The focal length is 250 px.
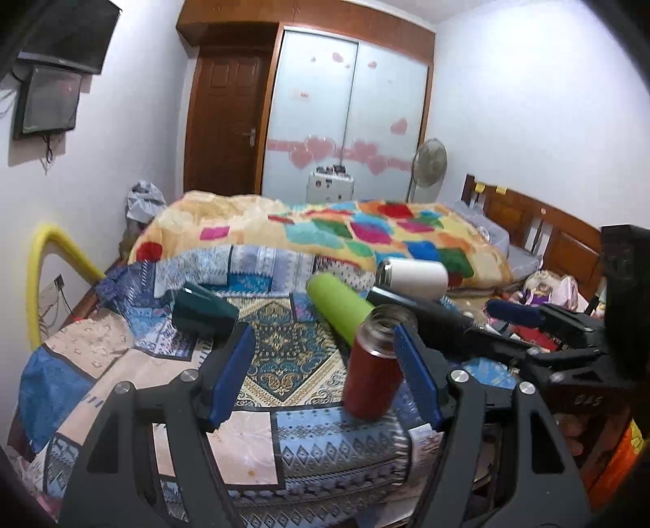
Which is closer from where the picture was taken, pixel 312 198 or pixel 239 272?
pixel 239 272

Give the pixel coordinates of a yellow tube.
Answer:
(33, 278)

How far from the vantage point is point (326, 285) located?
16.17 inches

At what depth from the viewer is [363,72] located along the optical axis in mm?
1807

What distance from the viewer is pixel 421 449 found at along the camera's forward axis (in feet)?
0.673

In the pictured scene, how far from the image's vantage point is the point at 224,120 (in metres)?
2.259

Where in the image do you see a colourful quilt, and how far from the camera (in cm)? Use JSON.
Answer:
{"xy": [345, 231], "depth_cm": 91.2}

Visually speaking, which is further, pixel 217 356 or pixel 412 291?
pixel 412 291

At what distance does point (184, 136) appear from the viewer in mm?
2217

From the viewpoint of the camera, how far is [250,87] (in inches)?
84.50

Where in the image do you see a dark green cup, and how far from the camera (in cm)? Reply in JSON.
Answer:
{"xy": [203, 314], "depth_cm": 29.9}

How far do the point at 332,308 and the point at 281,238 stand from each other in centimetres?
38.2

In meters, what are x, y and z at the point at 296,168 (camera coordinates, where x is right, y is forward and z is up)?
(-0.262, 2.132, 0.838)

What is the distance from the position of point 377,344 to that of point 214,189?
9.389 feet

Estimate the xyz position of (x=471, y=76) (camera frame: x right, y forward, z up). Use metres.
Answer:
(1.210, 1.368, 1.538)

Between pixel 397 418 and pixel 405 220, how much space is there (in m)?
1.069

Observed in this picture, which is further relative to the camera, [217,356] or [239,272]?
[239,272]

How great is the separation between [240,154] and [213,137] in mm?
386

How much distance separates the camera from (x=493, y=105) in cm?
124.2

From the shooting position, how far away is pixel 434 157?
5.802 ft
